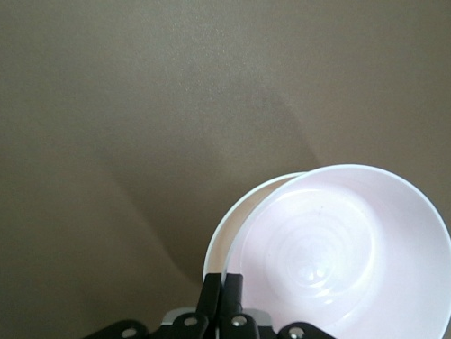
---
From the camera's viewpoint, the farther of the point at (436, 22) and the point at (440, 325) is the point at (436, 22).
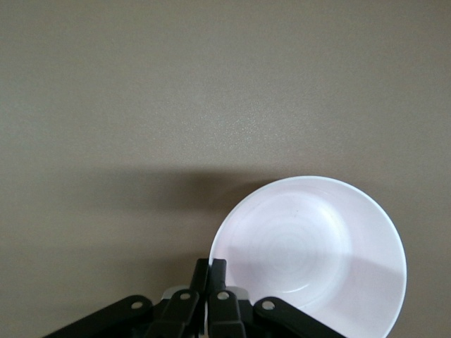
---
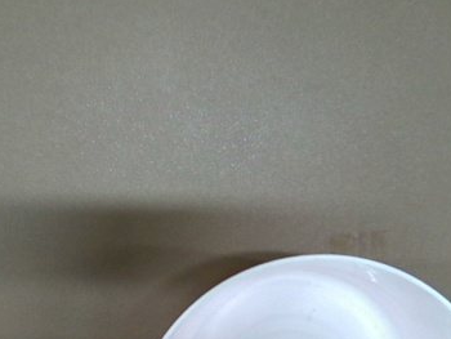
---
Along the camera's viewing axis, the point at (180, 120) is 194 mm out.
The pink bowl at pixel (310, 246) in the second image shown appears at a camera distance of 192 mm.
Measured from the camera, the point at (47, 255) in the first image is 233 mm away.
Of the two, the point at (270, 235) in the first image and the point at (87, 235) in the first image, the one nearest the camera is the point at (270, 235) in the first image.
